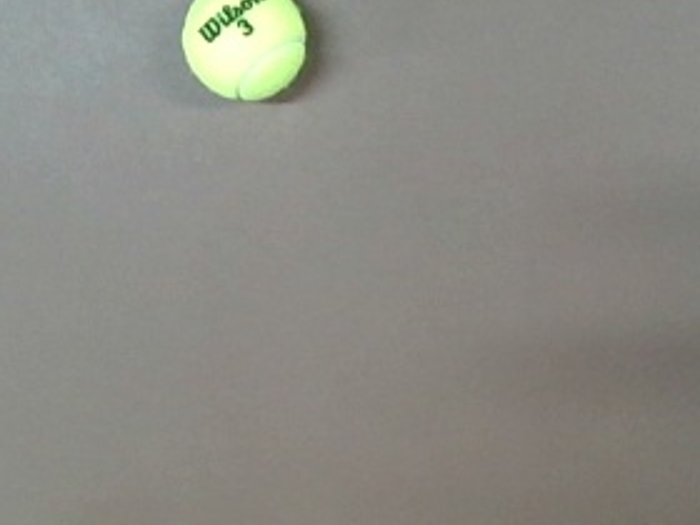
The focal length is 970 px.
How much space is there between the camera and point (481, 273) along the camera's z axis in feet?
1.99

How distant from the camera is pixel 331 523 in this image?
64.1cm

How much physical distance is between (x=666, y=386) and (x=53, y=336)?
15.55 inches

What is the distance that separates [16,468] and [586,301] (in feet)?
1.28

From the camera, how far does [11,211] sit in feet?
2.04

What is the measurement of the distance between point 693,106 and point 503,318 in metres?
0.17

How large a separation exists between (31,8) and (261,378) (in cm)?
26.6

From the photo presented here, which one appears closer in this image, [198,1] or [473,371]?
[198,1]

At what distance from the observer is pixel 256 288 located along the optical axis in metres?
0.62

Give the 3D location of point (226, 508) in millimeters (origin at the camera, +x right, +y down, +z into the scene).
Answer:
(-81, 164, 645)

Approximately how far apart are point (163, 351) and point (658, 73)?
35.4 centimetres

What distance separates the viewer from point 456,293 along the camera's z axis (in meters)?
0.61

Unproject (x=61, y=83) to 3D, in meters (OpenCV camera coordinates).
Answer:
(-0.175, -0.109, 0.605)

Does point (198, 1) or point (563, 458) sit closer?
point (198, 1)

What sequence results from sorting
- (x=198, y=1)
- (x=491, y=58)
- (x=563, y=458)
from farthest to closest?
(x=563, y=458), (x=491, y=58), (x=198, y=1)

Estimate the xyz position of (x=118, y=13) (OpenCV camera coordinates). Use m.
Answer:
(-0.138, -0.149, 0.596)

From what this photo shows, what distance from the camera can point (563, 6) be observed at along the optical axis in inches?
22.67

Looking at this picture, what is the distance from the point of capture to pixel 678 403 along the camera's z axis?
610 mm

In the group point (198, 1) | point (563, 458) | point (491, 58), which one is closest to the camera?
point (198, 1)

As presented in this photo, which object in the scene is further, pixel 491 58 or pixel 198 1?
pixel 491 58

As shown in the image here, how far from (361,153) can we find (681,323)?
22.8 centimetres

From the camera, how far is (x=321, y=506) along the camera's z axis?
64.0 centimetres

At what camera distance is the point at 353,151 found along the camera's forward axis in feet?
1.97
